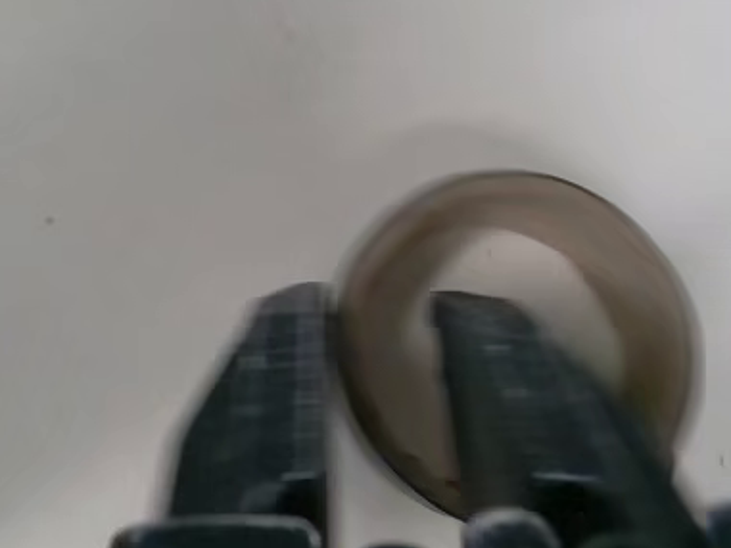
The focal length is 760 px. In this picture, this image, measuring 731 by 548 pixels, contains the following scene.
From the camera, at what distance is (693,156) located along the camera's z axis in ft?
0.45

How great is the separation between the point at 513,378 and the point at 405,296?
46mm

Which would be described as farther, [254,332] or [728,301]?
[728,301]

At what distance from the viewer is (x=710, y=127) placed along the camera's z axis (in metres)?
0.14

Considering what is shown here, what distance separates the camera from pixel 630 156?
0.14 meters

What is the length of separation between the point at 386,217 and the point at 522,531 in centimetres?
7.4

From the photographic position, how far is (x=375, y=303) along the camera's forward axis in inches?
5.01

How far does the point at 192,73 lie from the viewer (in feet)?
0.43

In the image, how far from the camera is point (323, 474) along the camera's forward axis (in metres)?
0.07

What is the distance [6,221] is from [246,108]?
0.04 m

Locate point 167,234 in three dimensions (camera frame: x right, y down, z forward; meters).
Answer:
(-0.033, -0.007, 0.125)

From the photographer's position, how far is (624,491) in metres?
0.07

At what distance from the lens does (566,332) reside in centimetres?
12.8

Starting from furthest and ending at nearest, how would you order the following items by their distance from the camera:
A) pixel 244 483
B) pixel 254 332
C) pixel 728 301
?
pixel 728 301, pixel 254 332, pixel 244 483

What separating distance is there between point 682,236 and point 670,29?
41 mm

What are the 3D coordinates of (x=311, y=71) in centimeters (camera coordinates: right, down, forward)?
(-0.9, -3.6, 13.4)

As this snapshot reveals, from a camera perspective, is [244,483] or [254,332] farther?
[254,332]

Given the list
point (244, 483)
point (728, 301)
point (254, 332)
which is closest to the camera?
point (244, 483)

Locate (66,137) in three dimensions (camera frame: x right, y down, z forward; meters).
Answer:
(-0.051, -0.023, 0.126)

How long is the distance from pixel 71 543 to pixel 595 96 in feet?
0.38

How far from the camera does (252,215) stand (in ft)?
0.41

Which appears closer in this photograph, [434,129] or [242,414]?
[242,414]

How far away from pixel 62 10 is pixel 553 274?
97mm
